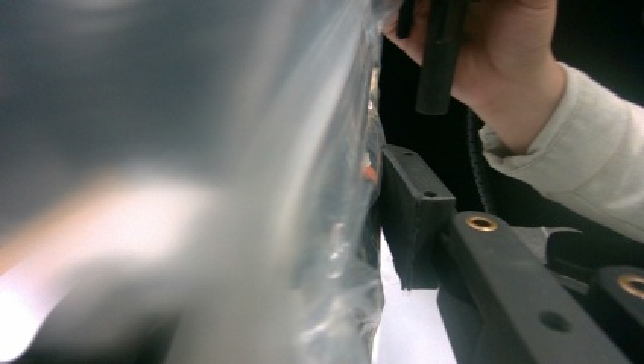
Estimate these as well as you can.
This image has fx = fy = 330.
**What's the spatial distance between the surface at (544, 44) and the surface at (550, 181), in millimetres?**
Roughly 125 mm

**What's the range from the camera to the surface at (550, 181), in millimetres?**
Roughly 284 mm

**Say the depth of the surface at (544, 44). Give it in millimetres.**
Roughly 215 mm

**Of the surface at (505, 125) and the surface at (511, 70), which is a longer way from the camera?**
The surface at (505, 125)

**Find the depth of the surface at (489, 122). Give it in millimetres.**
Roughly 276 mm

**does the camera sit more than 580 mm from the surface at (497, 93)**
No

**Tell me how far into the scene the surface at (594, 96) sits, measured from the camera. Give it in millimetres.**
Roughly 252 mm

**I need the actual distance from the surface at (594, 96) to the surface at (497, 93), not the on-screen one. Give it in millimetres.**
Roughly 78 mm

